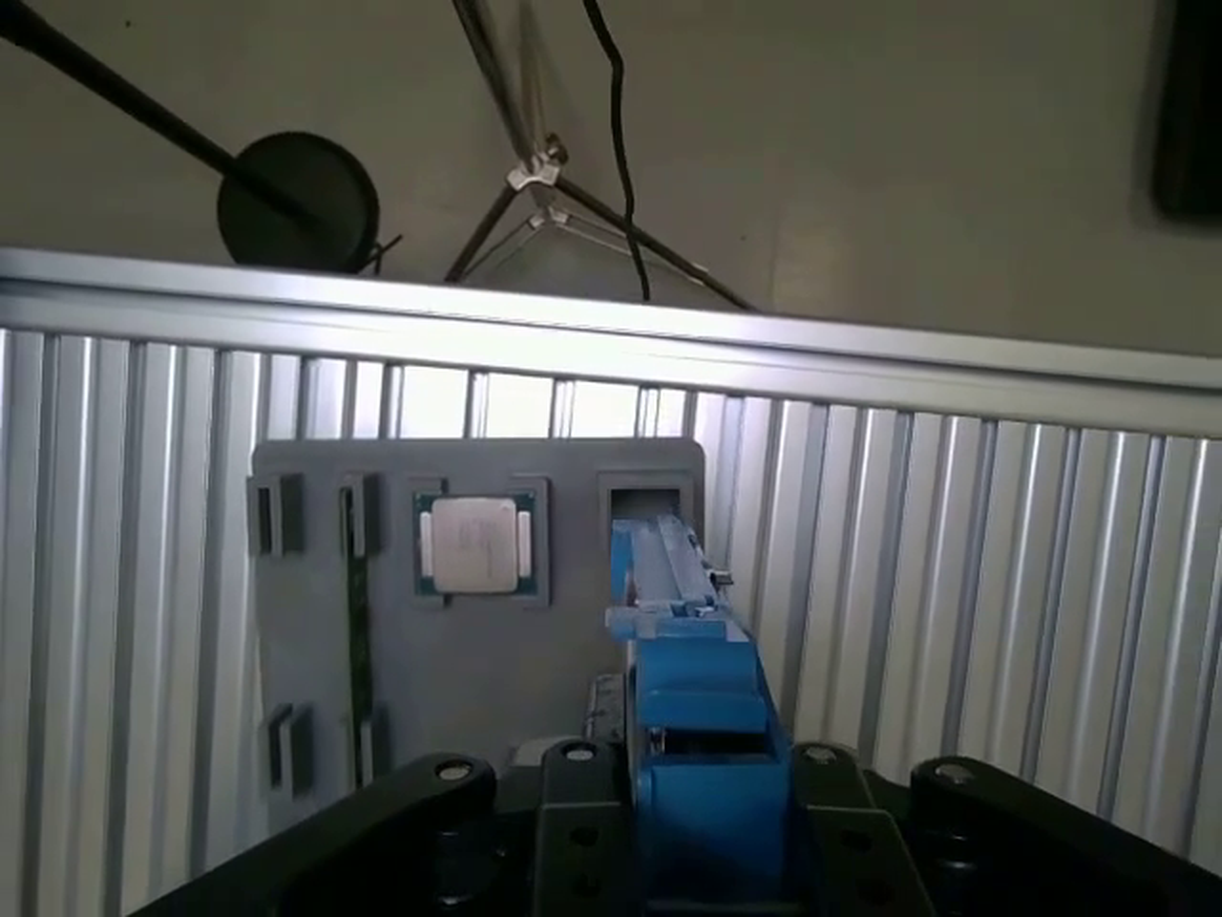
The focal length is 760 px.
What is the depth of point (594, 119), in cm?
111.9
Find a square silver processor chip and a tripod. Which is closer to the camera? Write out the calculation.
Square silver processor chip: at (468, 533), depth ≈ 33.1 cm
Tripod: at (537, 172), depth ≈ 75.4 cm
Compare the depths: 33.1 < 75.4
Closer to the camera: square silver processor chip
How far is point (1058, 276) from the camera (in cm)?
113.6
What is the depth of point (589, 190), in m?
1.11
